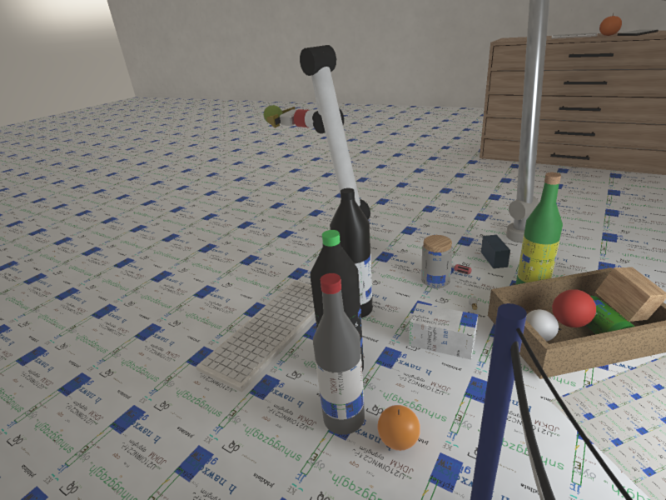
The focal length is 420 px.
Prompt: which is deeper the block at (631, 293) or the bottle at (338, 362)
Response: The block.

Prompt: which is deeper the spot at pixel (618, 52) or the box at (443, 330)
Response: The spot at pixel (618, 52).

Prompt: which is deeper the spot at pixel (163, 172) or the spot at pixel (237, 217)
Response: The spot at pixel (163, 172).

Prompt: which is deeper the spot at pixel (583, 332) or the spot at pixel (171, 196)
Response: The spot at pixel (171, 196).

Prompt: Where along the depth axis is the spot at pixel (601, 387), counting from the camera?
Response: 76.8 centimetres.

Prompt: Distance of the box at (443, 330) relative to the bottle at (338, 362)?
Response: 29.7 centimetres.

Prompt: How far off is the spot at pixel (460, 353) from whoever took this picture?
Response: 85.5 centimetres.

